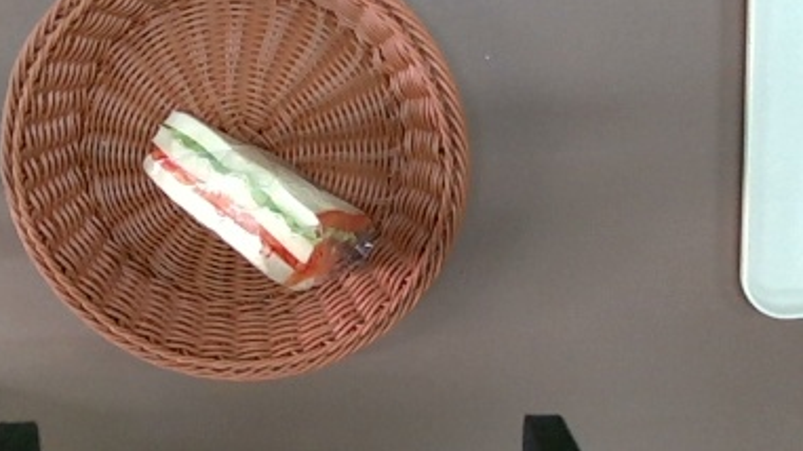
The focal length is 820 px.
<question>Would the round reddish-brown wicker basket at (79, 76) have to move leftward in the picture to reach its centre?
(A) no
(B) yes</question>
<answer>A</answer>
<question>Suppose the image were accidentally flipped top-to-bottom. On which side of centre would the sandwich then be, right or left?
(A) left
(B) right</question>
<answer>A</answer>
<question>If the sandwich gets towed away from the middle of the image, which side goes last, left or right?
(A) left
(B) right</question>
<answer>B</answer>
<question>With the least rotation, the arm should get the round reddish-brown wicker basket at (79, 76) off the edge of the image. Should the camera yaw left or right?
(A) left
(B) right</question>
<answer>B</answer>
